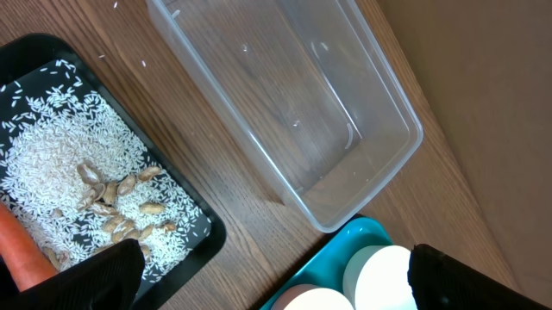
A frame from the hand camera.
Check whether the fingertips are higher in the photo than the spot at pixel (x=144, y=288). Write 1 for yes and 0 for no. 1
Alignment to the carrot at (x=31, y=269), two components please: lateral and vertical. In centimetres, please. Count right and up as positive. [-22.1, -13.1]
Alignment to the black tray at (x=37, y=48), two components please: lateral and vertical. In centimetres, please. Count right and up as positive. [-22.2, +4.8]
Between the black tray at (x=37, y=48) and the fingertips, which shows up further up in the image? the black tray at (x=37, y=48)
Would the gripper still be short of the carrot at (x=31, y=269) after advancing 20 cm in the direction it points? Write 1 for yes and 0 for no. 0
